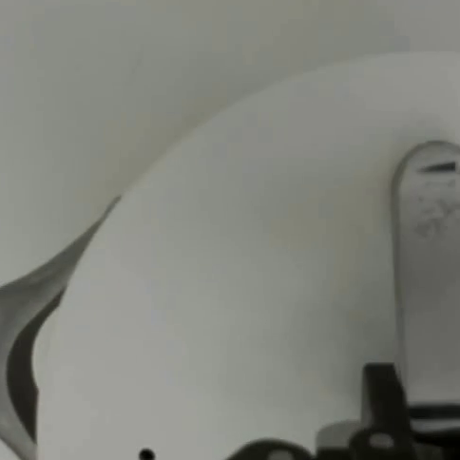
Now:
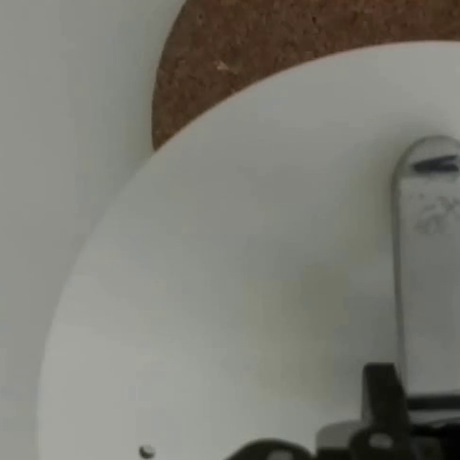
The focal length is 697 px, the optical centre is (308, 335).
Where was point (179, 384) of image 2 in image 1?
out of view
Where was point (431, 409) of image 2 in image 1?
moved
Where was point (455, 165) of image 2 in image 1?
moved
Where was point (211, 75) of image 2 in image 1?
out of view
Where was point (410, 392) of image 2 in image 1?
moved
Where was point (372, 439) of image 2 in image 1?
on the gripper
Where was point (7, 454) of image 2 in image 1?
out of view
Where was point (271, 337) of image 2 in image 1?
out of view
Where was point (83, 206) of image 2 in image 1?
out of view
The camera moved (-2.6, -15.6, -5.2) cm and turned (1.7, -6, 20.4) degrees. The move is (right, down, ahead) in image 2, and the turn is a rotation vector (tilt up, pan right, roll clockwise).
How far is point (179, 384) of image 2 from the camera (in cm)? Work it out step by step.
Match in image 1: out of view, so can't triangulate
Estimated depth: about 18.1 cm
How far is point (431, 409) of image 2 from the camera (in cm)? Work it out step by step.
Match in image 1: it moved, so can't triangulate
Estimated depth: about 15.3 cm
